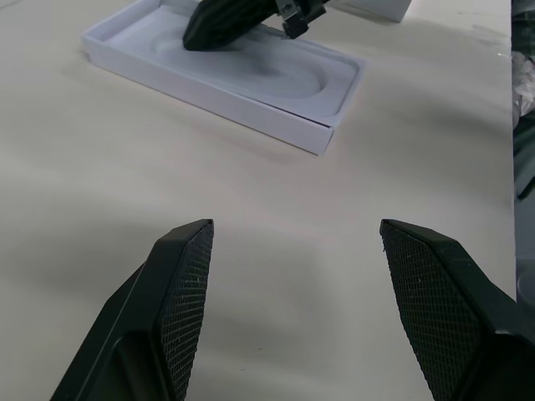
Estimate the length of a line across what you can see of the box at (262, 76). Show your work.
True span ≈ 17.1 cm
Edge pixels: (111, 15), (345, 110)
Span in the image = √((345 − 111)² + (110 − 15)²) = 253 px
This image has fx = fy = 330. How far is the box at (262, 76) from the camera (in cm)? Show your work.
Distance from the camera = focal length × true span ÷ span in the image = 330 × 17.1 ÷ 253 = 22.3 cm
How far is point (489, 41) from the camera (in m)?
0.34
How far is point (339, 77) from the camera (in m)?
0.24
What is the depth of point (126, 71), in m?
0.21
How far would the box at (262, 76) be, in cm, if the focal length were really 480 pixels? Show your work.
Distance from the camera = focal length × true span ÷ span in the image = 480 × 17.1 ÷ 253 = 32.4 cm
